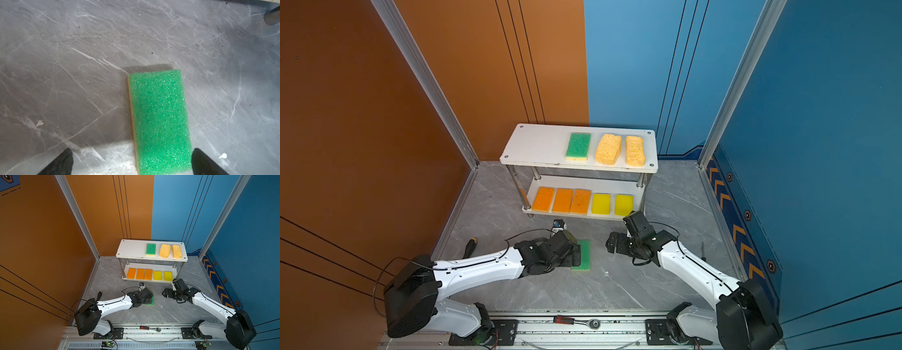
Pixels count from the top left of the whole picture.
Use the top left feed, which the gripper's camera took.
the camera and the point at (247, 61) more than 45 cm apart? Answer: no
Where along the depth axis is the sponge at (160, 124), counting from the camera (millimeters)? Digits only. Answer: 150
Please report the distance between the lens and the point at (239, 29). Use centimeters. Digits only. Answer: 22
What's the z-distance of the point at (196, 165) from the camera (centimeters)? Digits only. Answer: 9
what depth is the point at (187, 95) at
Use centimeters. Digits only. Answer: 18
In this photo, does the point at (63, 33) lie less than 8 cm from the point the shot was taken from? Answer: no
